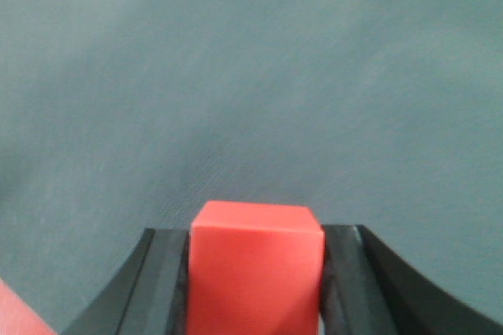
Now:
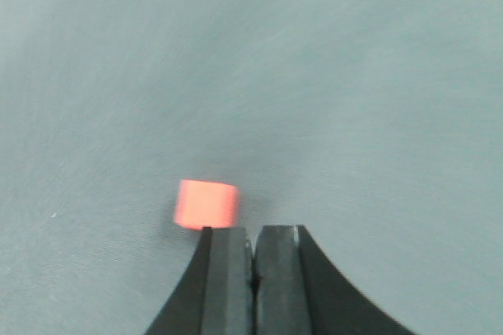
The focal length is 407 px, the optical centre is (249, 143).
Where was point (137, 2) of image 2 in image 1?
[189, 12]
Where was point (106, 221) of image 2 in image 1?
[149, 169]
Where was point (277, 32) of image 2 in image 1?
[301, 41]
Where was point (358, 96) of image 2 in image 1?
[366, 92]
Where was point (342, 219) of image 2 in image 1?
[350, 182]
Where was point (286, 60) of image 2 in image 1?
[308, 62]
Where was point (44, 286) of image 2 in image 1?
[92, 214]
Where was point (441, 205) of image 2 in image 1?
[434, 178]
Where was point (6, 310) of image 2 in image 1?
[55, 231]
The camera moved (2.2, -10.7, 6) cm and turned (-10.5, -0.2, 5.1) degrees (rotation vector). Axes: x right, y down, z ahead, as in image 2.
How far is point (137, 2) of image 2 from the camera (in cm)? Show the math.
In image 1: (189, 12)
Lens distortion: small
Corrected for the turn = (189, 12) rotated by (10.5, 0.2, -5.1) degrees = (170, -70)
Parallax in y = -70 − 2 = -72 px
Pixels from centre = -70 − 143 = -213 px
Depth = (focal length × move down − pixels from centre × move ahead) ÷ parallax = (407 × (-10.7) − (-213) × 6) ÷ (-72) = (-4354.9 − (-1278)) ÷ (-72) = -3076.9 ÷ (-72) = 42.7 cm
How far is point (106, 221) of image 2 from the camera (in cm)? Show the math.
In image 1: (149, 169)
Lens distortion: small
Corrected for the turn = (149, 169) rotated by (10.5, 0.2, -5.1) degrees = (150, 103)
Parallax in y = 103 − 221 = -118 px
Pixels from centre = 103 − 143 = -40 px
Depth = (focal length × move down − pixels from centre × move ahead) ÷ parallax = (407 × (-10.7) − (-40) × 6) ÷ (-118) = (-4354.9 − (-240)) ÷ (-118) = -4114.9 ÷ (-118) = 34.9 cm
